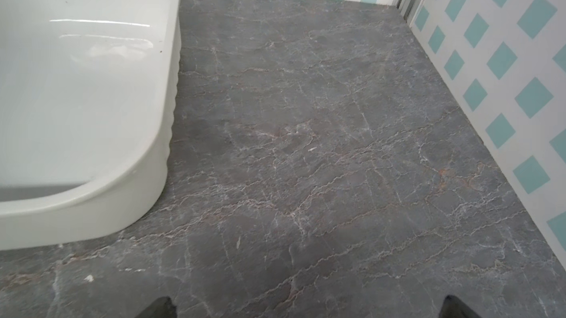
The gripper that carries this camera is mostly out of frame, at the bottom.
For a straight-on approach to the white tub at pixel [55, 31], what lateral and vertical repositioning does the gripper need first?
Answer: Left by 23.7 centimeters, up by 7.7 centimeters.
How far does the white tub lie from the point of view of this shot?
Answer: 25.7 centimeters.
